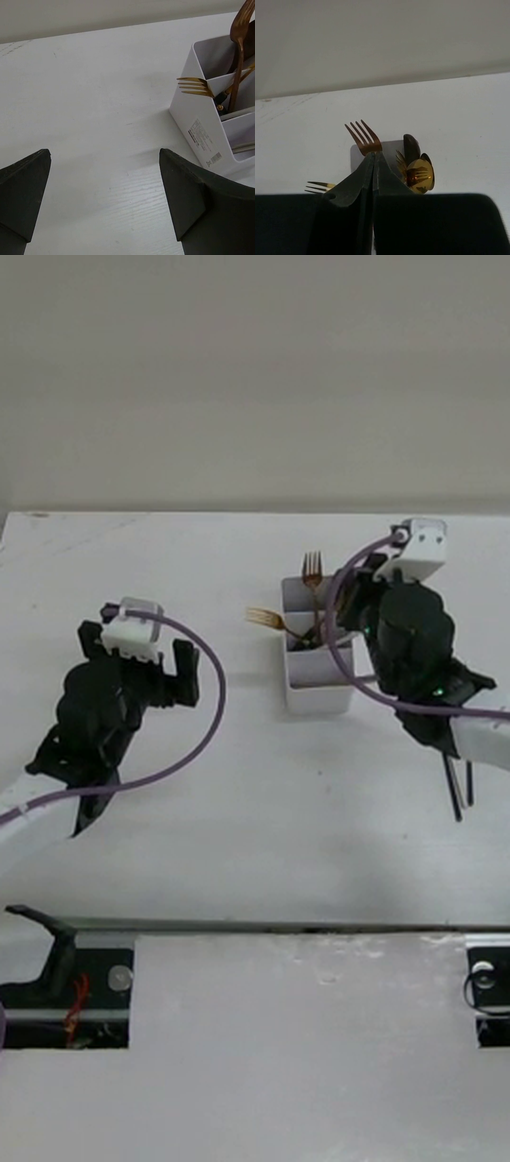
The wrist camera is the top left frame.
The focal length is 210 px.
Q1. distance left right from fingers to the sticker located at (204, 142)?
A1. right by 13.7 centimeters

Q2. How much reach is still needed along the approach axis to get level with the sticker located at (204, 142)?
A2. 8.8 centimeters

